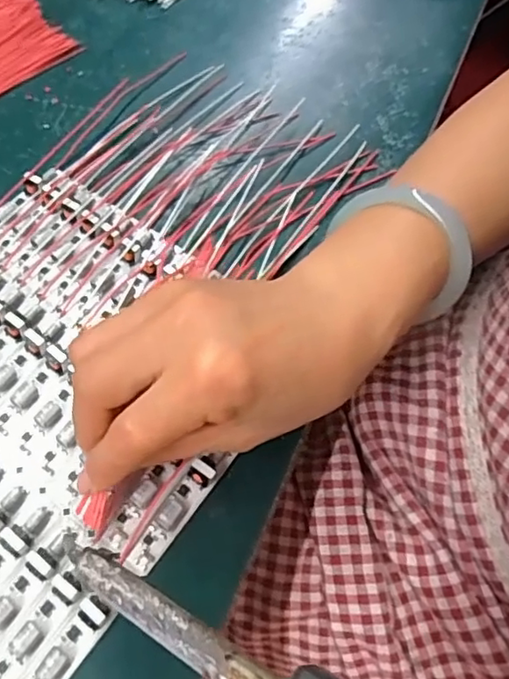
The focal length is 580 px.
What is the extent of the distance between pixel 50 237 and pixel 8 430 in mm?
112

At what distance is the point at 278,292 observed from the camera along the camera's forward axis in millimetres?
242

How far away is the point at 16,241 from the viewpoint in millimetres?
310

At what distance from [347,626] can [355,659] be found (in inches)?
0.85

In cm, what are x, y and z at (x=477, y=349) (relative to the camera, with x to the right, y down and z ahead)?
(11.5, 0.5, 34.3)

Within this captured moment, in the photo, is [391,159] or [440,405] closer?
[440,405]

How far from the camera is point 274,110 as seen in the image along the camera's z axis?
0.399 m

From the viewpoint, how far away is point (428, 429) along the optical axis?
336 millimetres

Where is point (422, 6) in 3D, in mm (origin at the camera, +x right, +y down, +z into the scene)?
(122, -257, 480)

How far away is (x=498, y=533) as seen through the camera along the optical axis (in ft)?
1.040

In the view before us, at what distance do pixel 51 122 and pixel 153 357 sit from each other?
9.40 inches

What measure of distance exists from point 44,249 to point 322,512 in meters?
0.213

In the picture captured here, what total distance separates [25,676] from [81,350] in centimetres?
13.2

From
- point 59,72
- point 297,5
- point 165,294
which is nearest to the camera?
point 165,294

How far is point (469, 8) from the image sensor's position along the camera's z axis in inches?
19.08

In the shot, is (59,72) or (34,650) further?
(59,72)

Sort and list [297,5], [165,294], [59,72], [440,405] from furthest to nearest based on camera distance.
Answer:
[297,5] → [59,72] → [440,405] → [165,294]

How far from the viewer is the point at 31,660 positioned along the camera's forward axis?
224 mm

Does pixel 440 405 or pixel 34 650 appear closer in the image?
pixel 34 650

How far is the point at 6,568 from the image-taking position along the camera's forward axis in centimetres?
23.7

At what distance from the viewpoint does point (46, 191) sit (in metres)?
0.321

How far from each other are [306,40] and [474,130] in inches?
6.72

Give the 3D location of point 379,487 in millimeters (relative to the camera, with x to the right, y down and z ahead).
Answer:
(68, 86, 361)
